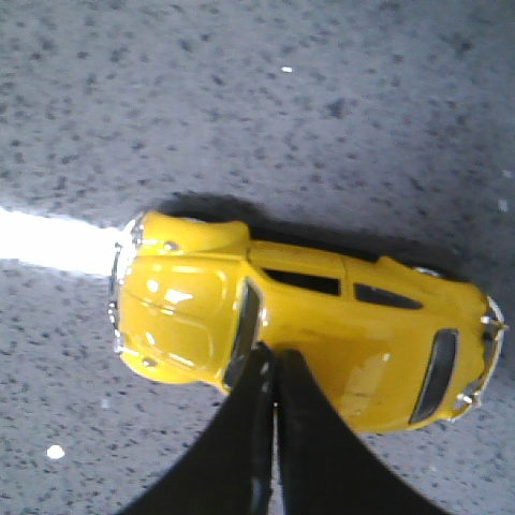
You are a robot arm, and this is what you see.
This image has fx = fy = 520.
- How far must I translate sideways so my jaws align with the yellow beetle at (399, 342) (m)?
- About 0.029 m to the right, I think.
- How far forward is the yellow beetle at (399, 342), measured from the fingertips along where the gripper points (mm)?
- 12 mm more.
